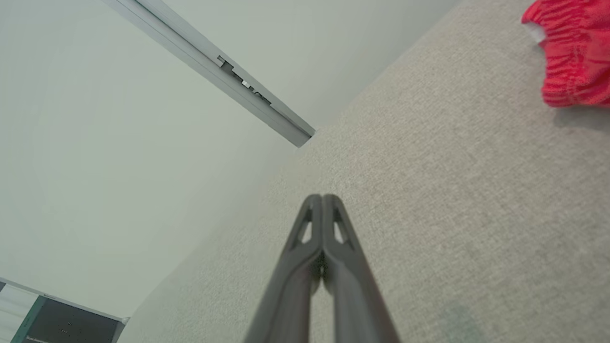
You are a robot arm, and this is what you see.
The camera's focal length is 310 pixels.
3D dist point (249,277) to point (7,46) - 27.4 inches
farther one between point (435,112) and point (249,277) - Point (249,277)
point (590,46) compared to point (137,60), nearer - Point (590,46)
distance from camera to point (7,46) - 24.1 inches
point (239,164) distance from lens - 30.5 inches
